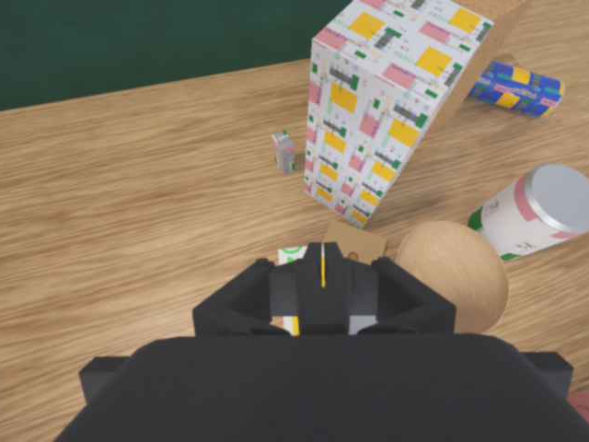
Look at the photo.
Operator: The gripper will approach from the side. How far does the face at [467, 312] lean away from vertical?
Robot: 53°
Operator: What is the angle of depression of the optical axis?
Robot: 68°
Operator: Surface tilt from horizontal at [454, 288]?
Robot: 2°
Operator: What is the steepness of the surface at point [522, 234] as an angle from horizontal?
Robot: 90°
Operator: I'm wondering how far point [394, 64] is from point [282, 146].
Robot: 0.17 metres
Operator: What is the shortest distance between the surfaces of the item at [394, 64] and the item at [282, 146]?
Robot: 0.03 metres
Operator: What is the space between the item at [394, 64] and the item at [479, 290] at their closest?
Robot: 0.04 metres
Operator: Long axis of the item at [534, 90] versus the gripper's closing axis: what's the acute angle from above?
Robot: 19°
